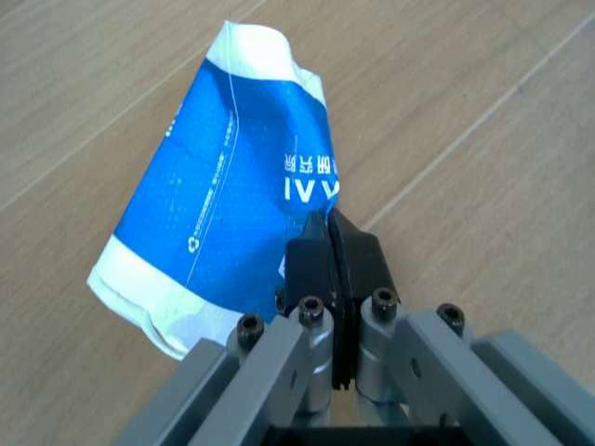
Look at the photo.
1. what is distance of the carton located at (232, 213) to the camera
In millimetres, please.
About 143 millimetres.
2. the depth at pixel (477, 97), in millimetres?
About 158 millimetres.
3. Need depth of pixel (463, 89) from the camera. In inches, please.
About 6.3 inches.
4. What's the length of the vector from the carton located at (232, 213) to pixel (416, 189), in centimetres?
About 9.1 centimetres.
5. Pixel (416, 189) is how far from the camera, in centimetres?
About 14.8 centimetres.
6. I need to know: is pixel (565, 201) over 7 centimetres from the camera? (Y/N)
Y.
